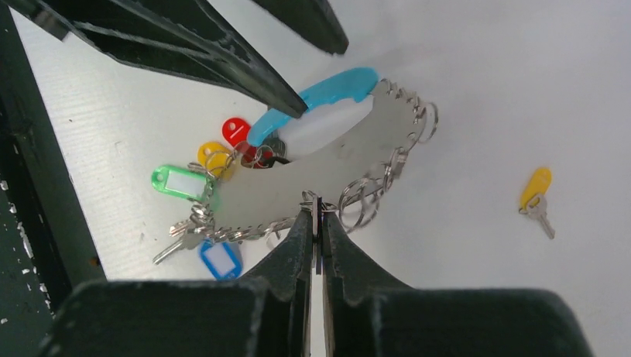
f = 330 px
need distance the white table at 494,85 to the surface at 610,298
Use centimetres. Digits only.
26.6
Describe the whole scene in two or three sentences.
A dark gripper reaches up from the bottom of the view over a white surface, towards a grey object with a blue strip along its top and metal rings around its edges. Colourful key tags in red, yellow, green and blue are gathered by the grey object, and a separate key with a yellow tag lies off to the right. Another dark mechanical arm comes in from the upper left.
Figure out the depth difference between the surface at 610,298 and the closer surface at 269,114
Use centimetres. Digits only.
8.3
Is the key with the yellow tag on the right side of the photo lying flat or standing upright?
It is lying flat on the surface.
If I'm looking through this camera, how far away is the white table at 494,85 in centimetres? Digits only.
31.7
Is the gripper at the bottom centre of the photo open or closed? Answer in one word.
Closed
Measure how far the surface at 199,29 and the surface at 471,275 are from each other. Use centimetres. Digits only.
32.0
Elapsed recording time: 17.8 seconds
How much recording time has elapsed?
The elapsed recording time is 17.8 seconds.
